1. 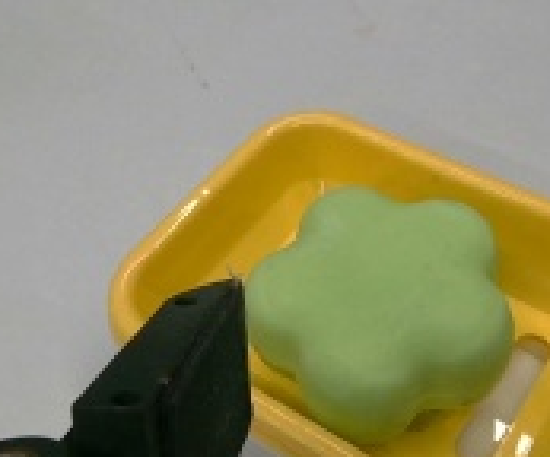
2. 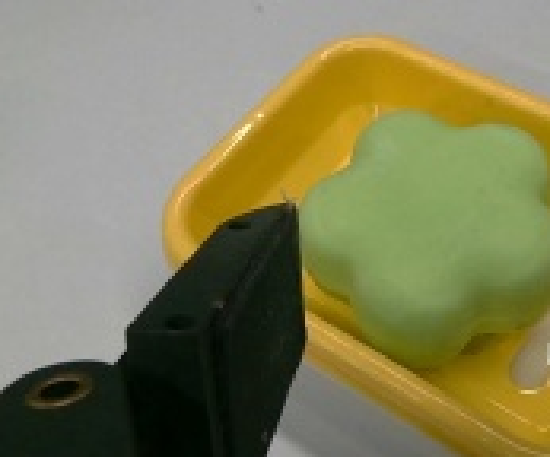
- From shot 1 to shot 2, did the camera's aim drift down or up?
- down
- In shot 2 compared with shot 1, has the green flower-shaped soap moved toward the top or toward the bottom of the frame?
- toward the top
